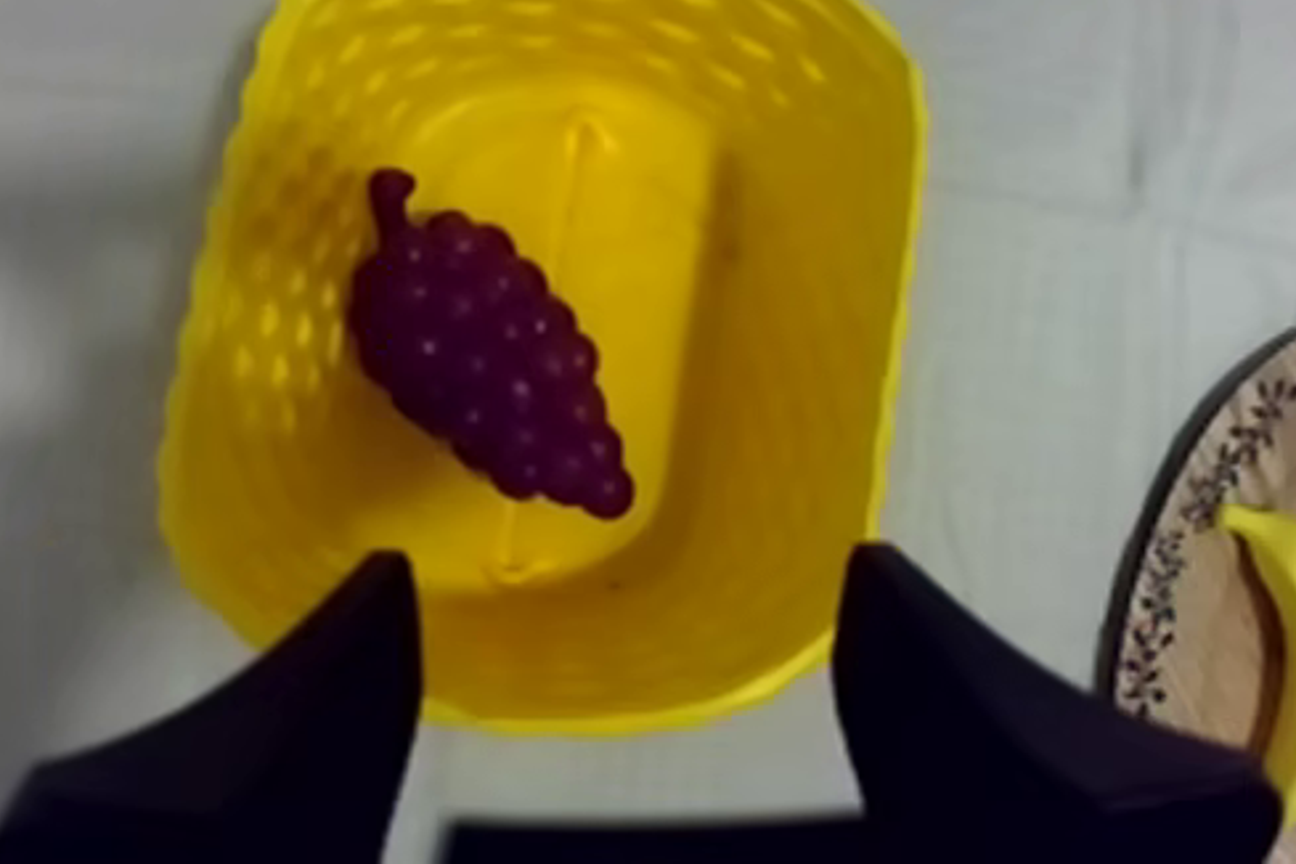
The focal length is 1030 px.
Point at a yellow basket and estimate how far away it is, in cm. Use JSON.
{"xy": [878, 213], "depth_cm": 28.7}
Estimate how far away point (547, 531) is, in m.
0.370
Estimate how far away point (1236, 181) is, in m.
0.394
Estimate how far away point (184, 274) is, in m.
0.375
